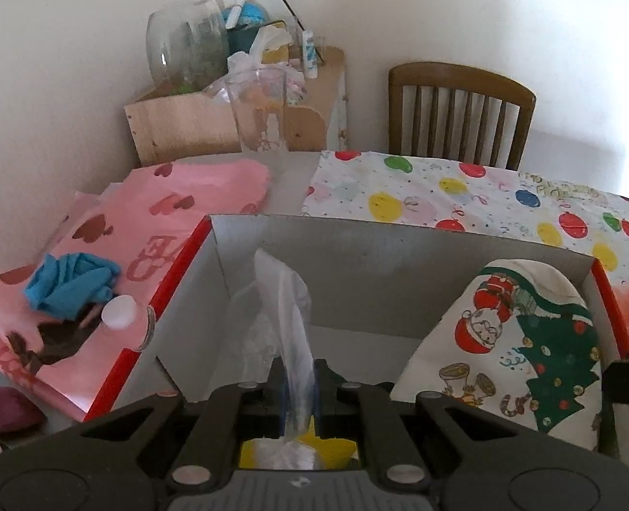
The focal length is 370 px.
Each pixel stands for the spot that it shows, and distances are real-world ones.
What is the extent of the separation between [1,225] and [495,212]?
0.600 m

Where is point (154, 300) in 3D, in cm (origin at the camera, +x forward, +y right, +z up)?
(18.4, -8.7, -2.4)

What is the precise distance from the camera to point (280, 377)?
0.109 m

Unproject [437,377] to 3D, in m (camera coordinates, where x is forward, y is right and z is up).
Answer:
(0.166, 0.061, -0.059)

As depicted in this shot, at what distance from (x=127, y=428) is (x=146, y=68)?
0.703 meters

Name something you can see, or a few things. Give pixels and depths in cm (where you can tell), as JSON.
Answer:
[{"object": "christmas-printed cloth", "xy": [521, 360], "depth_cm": 16.1}, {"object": "red-edged cardboard box", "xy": [400, 256], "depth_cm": 23.3}, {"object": "blue cloth", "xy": [68, 284], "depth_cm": 29.0}, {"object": "pink heart-printed bag", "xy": [117, 227], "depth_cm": 39.9}, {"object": "clear plastic bag", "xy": [283, 316]}]

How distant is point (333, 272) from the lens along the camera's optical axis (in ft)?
0.829

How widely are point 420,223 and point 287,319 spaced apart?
0.300 m

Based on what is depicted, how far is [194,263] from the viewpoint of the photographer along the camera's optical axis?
22.2 centimetres

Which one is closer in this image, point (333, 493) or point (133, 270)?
point (333, 493)

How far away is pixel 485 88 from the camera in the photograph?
894 millimetres

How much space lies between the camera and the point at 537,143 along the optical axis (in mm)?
1031

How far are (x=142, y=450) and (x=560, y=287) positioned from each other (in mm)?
221

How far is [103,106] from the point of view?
19.09 inches

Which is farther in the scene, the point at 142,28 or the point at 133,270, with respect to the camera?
the point at 142,28

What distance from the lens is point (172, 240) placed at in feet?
1.207

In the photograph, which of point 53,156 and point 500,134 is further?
point 500,134

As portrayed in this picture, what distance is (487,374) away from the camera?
0.158 meters
